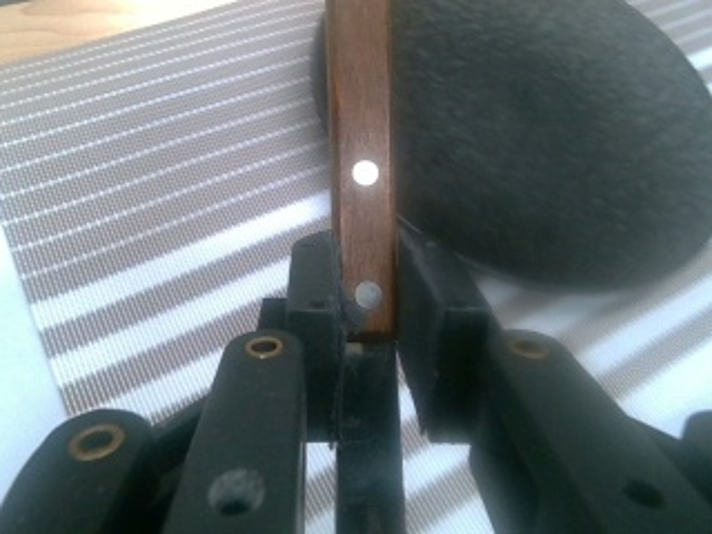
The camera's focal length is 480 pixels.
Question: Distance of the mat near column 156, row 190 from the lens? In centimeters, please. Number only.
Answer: 20

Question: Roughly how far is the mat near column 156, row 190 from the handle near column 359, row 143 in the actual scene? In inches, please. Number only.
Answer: 5

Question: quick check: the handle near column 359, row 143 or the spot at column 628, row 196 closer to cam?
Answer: handle near column 359, row 143

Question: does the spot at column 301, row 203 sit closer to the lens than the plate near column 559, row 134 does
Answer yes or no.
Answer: Yes

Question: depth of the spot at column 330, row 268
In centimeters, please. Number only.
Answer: 9

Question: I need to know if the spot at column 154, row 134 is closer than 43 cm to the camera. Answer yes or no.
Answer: Yes

